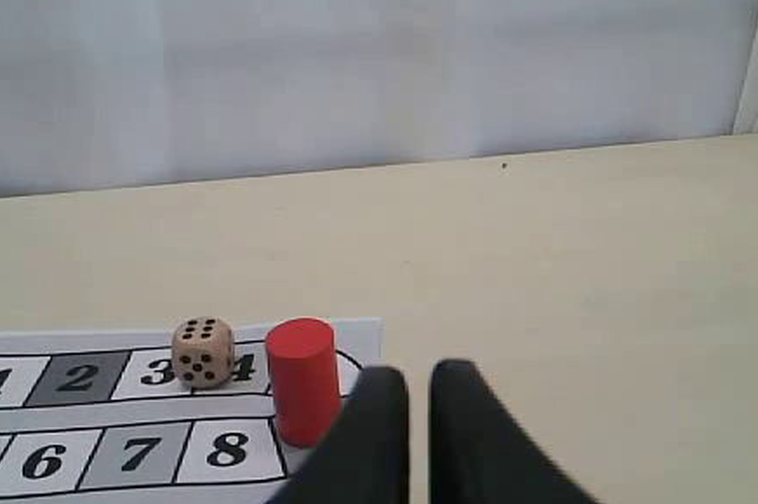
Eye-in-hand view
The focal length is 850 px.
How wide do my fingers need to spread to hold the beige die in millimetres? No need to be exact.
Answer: 32mm
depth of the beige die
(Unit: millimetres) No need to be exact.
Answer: 461mm
